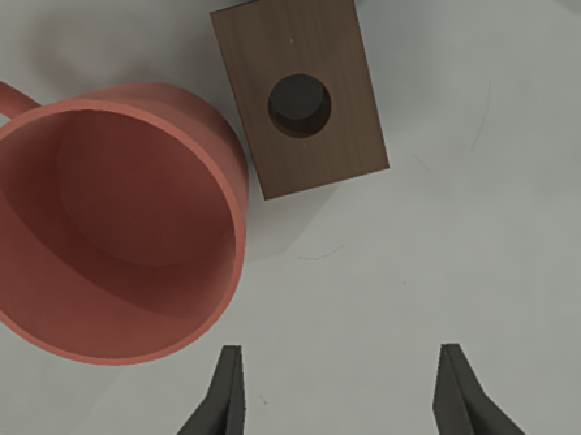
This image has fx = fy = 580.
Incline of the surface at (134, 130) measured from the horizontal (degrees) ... 0 degrees
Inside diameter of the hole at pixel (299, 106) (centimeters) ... 2.0 centimetres
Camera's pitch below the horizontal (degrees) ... 71 degrees
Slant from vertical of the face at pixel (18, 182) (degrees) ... 2 degrees
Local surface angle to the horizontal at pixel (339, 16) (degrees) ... 0 degrees
